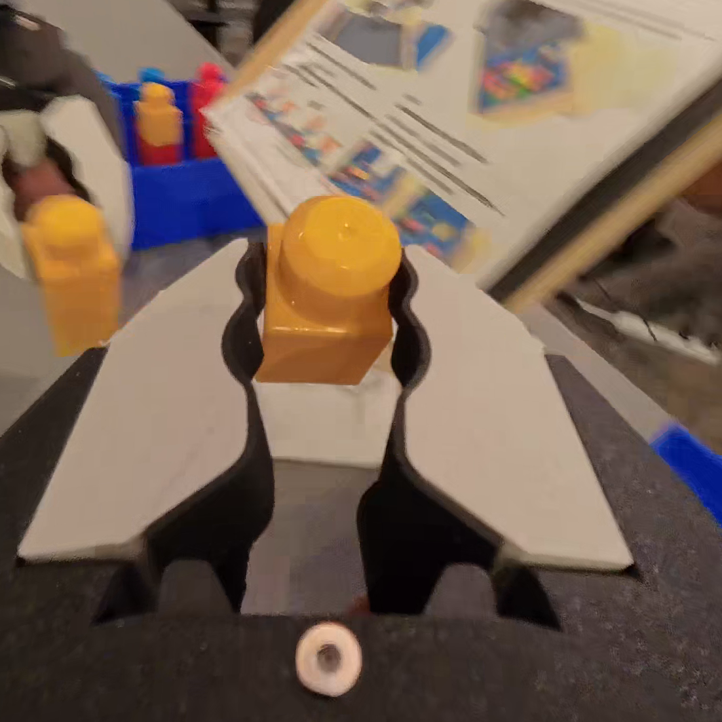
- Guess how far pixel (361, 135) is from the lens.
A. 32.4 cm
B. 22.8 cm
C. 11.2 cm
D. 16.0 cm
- A
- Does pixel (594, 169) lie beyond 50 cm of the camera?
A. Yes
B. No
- B
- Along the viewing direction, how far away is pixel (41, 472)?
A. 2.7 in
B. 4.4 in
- A
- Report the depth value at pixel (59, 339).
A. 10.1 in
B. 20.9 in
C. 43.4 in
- A
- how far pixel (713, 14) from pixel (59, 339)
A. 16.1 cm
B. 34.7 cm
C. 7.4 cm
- B
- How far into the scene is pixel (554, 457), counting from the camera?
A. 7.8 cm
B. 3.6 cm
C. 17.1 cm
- A
